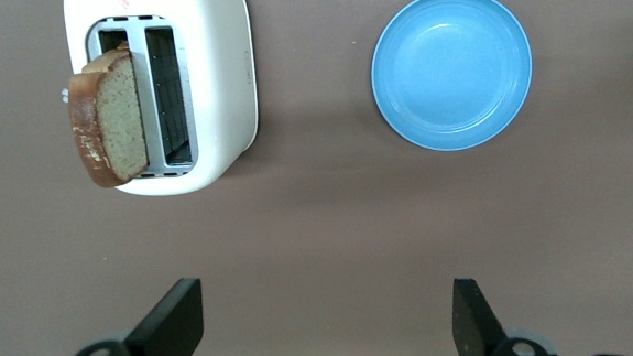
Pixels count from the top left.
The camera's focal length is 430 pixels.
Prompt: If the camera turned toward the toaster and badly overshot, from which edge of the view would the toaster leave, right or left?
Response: right

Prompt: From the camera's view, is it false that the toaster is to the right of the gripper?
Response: yes

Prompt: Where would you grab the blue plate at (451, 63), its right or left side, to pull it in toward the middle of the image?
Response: left

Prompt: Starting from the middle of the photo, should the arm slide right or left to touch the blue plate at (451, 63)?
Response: right

